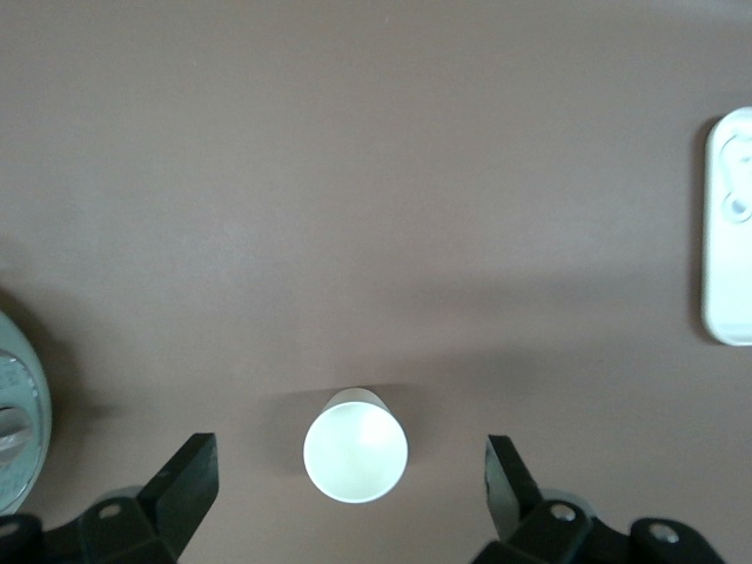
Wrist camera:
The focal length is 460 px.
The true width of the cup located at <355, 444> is 7.7 centimeters.
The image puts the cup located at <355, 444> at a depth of 33.5 centimeters.
